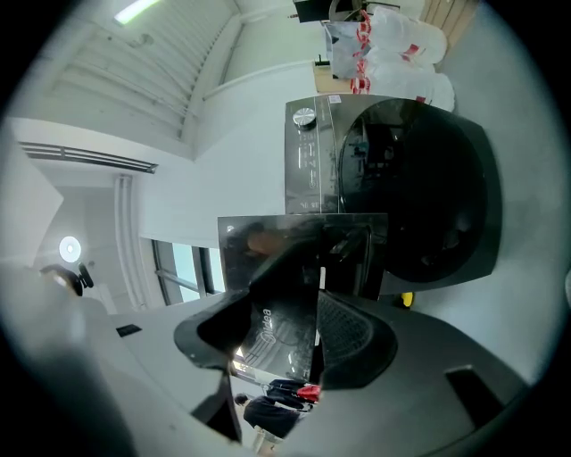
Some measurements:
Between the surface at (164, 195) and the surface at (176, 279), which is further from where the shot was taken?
surface at (176, 279)
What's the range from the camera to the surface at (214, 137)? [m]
1.47
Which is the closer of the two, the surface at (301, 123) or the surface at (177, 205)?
surface at (301, 123)
